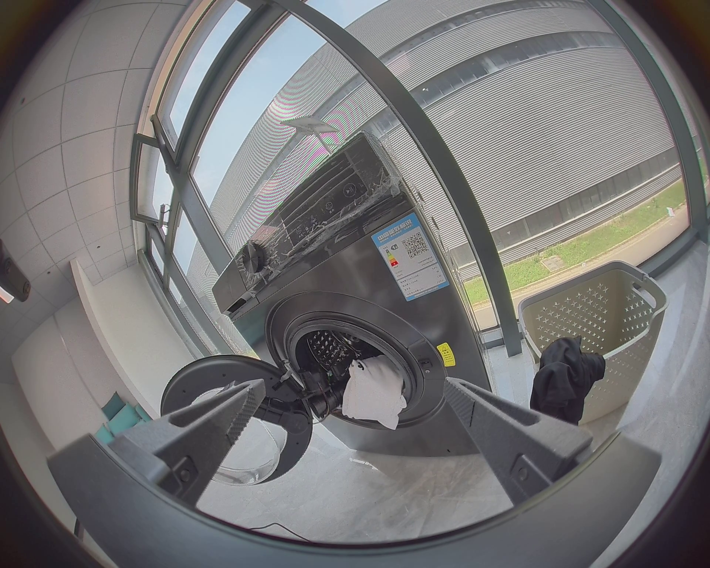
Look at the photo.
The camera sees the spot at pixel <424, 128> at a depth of 0.464 metres.
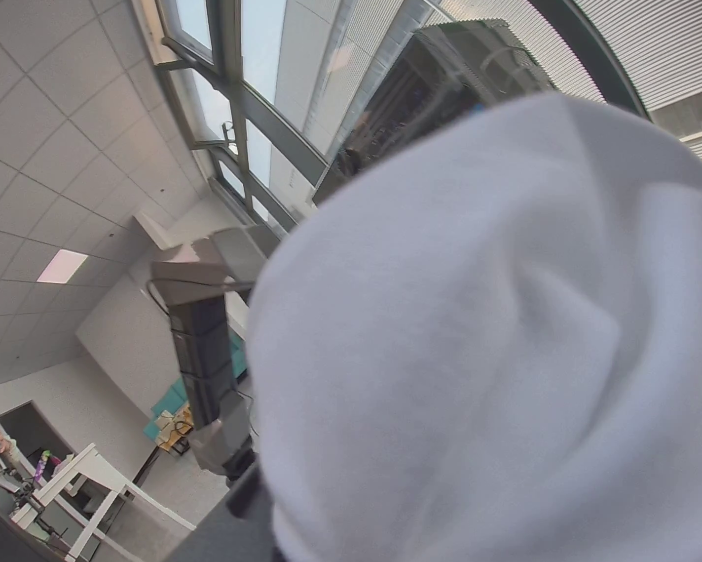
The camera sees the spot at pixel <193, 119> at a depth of 2.373 metres.
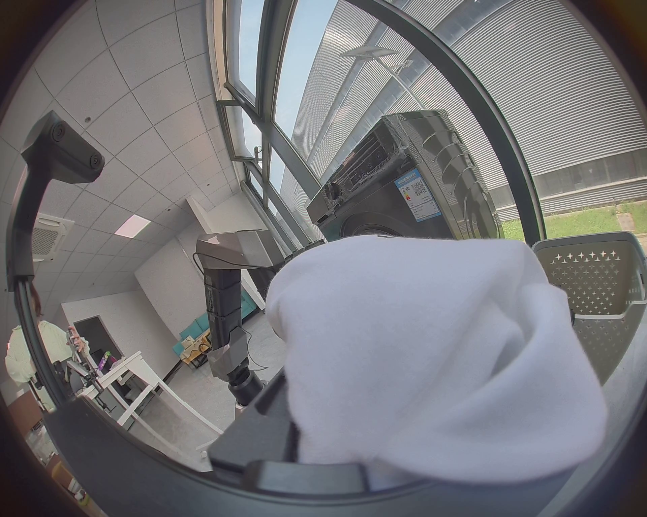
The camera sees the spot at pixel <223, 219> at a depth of 4.136 metres.
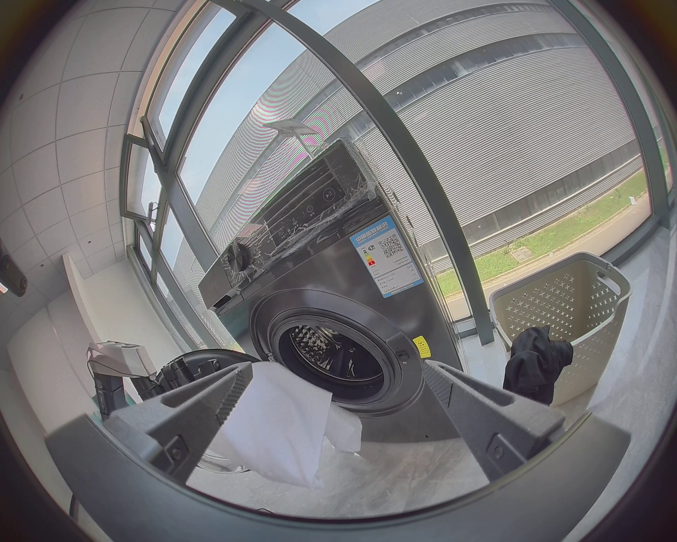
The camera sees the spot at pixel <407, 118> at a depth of 0.590 metres.
